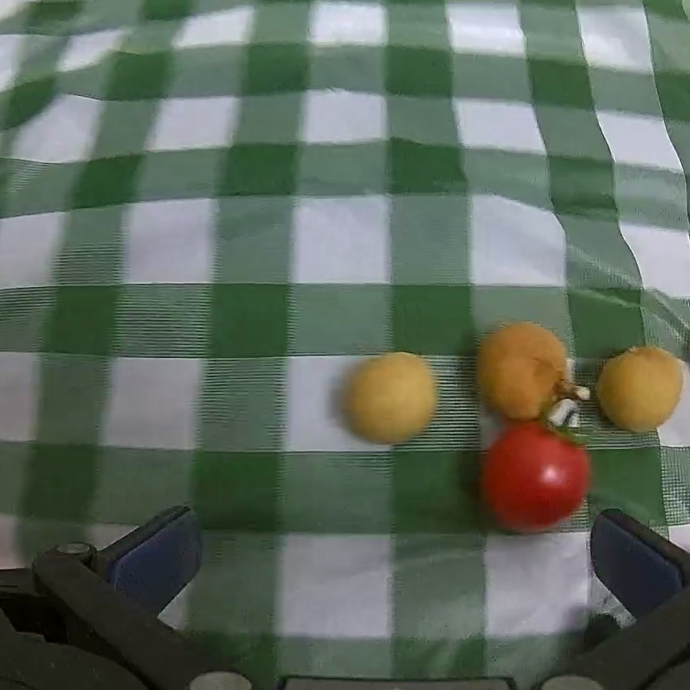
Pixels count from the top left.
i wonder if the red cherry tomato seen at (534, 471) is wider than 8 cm No.
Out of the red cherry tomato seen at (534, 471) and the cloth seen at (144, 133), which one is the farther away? The cloth.
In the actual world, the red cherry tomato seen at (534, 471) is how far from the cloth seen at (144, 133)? About 19 cm.
